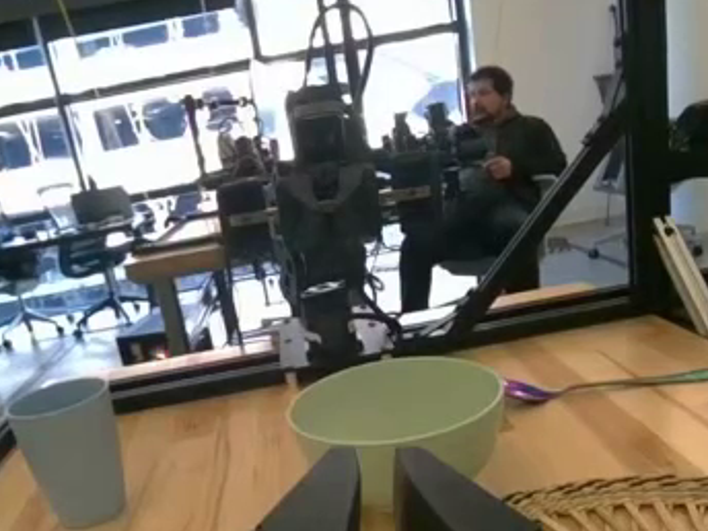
Q: If you faced the camera, which of your ears, left or right, would be nearer to the cup?
A: right
Q: Should the camera pan left to bring the cup to the centre of the shot?
A: yes
